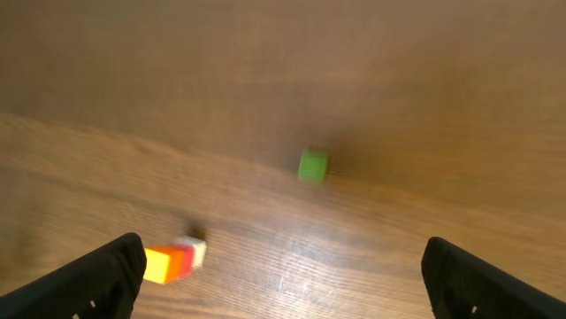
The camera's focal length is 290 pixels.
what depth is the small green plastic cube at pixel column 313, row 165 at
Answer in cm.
30.1
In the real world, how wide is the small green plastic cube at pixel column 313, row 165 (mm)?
28
